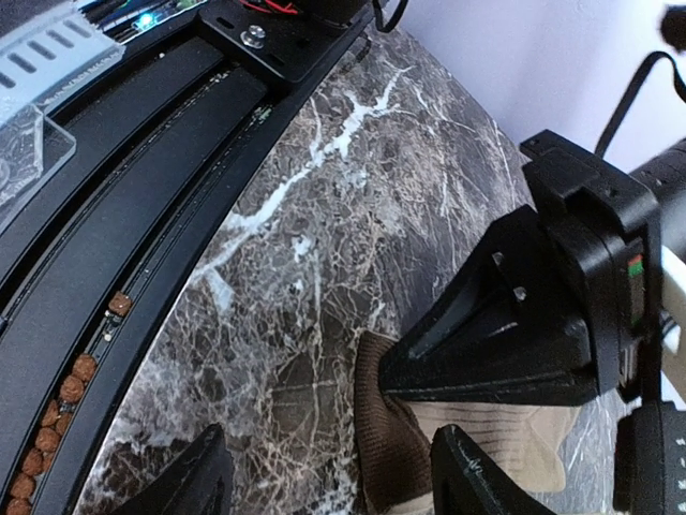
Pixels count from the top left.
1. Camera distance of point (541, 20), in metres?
0.328 m
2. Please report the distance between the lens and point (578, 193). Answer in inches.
3.3 in
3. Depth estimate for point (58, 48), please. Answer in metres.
0.105 m
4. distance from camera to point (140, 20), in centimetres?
14.3 cm
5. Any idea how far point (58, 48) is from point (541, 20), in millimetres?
471 mm
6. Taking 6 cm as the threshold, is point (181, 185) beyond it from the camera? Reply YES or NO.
YES
